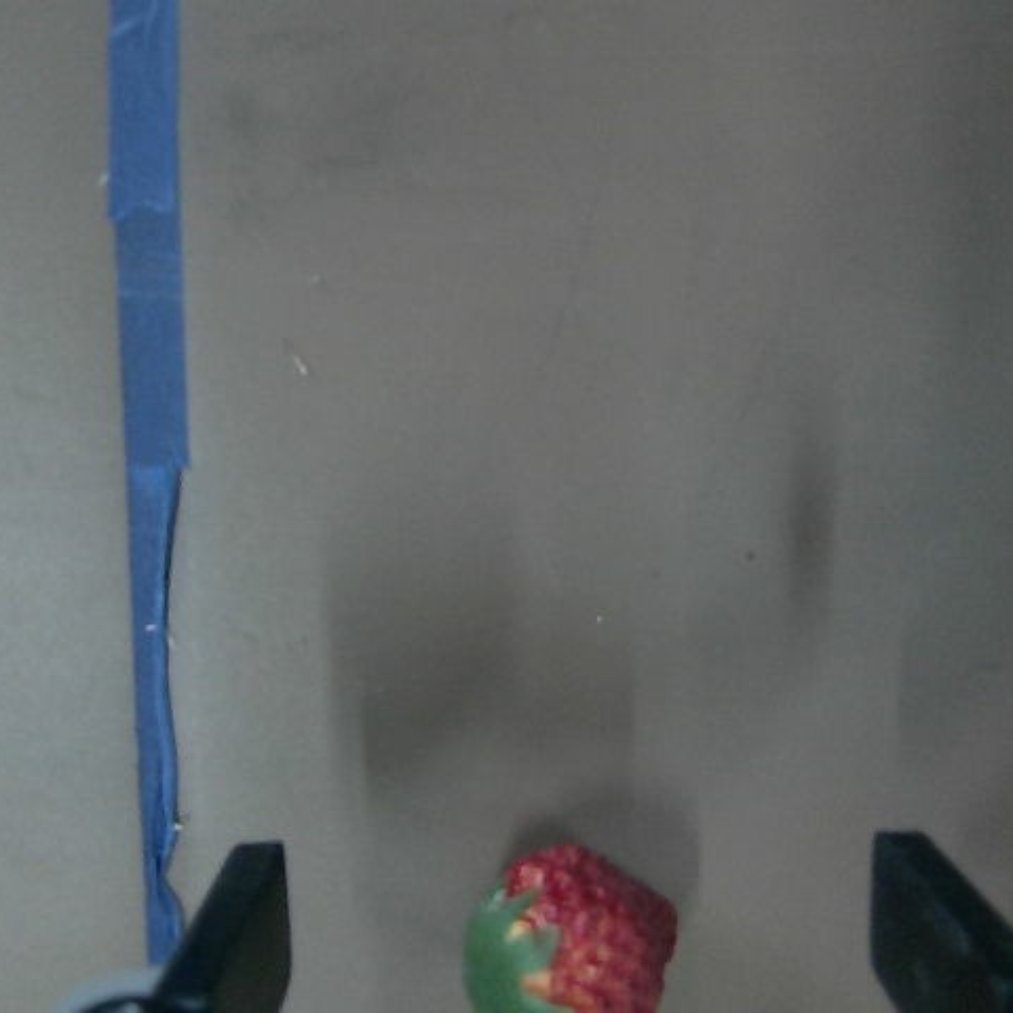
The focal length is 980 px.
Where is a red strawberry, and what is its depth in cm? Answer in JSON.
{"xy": [572, 938], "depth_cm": 15.5}
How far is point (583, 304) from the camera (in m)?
0.16
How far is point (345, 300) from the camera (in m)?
0.16
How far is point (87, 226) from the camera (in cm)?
15.1
